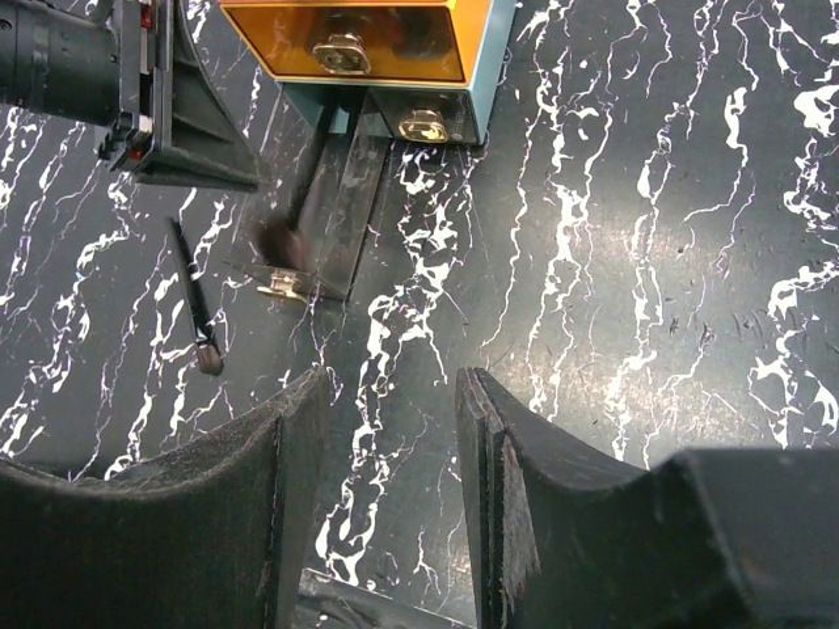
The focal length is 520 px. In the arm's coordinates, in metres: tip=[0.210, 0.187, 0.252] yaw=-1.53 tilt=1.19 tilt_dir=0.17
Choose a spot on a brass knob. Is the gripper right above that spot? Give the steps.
Brass knob: at (342, 55)
Spot straight below the gripper: (498, 435)
Offset right in the image ≈ -0.078 m
Offset up in the image ≈ 0.244 m
Image right, in the arm's axes = (cos(yaw), sin(yaw)) = (cos(-1.53), sin(-1.53)) = (0.041, -0.999)
Image up, in the arm's axes = (-sin(yaw), cos(yaw)) = (0.999, 0.041)
Move = offset right × image right + offset up × image up = -0.078 × (0.041, -0.999) + 0.244 × (0.999, 0.041) = (0.241, 0.088) m
Target = tip + move = (0.210, 0.187) + (0.241, 0.088) = (0.451, 0.275) m
Distance to move = √(0.241² + 0.088²) = 0.257 m
Lined up (within 0.02 m)? 0.257 ≥ 0.02, so no
